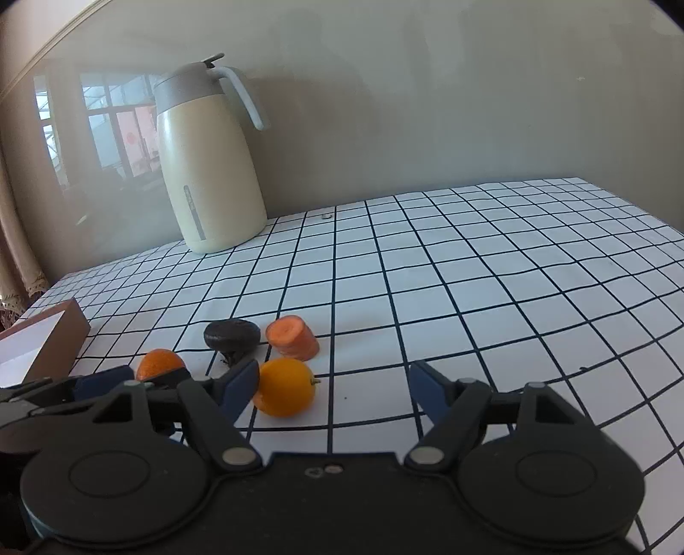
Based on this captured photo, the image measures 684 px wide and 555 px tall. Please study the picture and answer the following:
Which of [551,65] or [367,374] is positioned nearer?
[367,374]

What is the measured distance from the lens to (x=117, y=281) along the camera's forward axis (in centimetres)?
42.0

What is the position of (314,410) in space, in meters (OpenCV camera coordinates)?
(-0.012, 0.068, 0.173)

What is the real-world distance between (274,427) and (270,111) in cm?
44.5

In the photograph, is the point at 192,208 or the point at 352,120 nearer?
the point at 192,208

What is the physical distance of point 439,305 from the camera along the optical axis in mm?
231

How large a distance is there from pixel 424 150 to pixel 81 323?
54.0 cm

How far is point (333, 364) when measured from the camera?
202 millimetres

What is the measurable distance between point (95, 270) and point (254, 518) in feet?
2.18

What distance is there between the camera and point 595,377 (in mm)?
137

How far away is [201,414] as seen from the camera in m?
0.07

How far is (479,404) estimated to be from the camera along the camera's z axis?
76 mm

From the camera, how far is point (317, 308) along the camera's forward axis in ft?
0.85

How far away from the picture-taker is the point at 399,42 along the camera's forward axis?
36.9 centimetres

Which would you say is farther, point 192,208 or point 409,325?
point 192,208

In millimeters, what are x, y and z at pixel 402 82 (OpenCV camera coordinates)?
(101, -316, 403)

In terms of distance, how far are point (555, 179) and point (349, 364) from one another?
0.52 meters

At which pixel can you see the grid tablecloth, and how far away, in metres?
(470, 276), 0.254 metres
